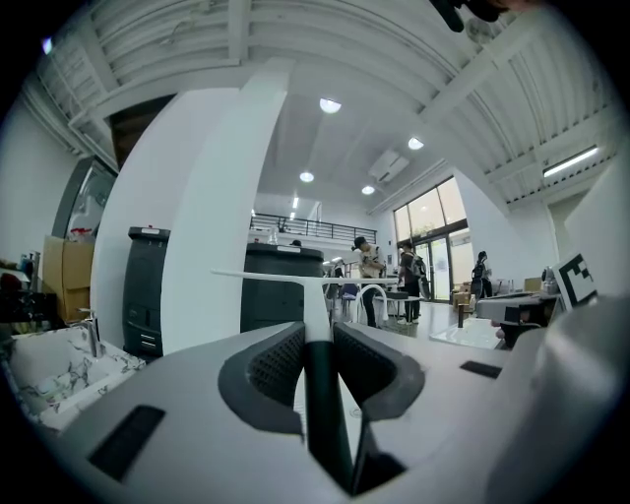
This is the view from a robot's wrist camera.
| depth reading for the squeegee | 0.5 ft |
| less depth (the spot at (417,261) vs the spot at (324,159)) | The spot at (417,261) |
